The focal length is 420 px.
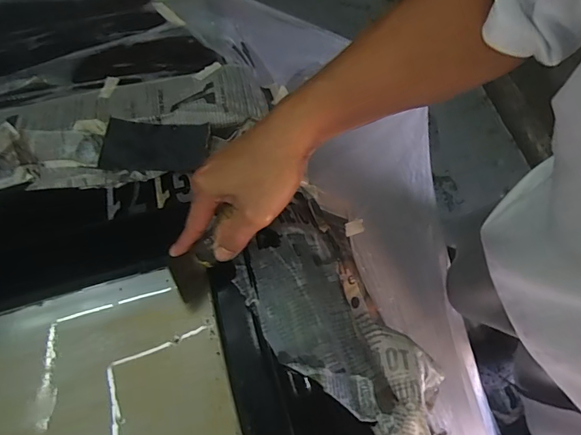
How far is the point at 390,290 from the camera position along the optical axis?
2.090 ft

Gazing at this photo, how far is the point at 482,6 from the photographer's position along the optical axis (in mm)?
308

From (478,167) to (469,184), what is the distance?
0.102 metres

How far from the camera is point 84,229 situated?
0.435 meters

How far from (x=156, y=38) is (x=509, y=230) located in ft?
1.967

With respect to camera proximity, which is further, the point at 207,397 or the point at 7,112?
the point at 7,112

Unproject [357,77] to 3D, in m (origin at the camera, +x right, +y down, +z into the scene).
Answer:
(0.051, -0.107, 0.320)

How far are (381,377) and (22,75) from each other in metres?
0.648

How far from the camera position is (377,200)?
0.721 metres

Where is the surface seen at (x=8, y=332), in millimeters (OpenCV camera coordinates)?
(-247, 101, 368)

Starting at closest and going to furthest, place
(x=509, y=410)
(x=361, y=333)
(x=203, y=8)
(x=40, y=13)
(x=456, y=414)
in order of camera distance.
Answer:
(x=361, y=333)
(x=456, y=414)
(x=203, y=8)
(x=40, y=13)
(x=509, y=410)

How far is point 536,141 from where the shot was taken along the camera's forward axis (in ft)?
6.920

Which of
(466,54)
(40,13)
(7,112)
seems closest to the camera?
(466,54)

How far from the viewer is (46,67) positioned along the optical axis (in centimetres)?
63.8

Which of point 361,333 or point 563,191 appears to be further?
point 361,333

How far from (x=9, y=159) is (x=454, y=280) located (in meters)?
0.730

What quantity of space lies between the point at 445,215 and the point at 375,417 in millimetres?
1798

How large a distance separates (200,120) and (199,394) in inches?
12.10

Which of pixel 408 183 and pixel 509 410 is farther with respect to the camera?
pixel 509 410

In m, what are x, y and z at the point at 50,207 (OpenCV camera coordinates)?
(-0.258, -0.011, 0.451)

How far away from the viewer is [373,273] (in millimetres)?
617

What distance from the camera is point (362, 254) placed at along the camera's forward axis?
0.611 metres

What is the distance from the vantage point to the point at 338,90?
319mm
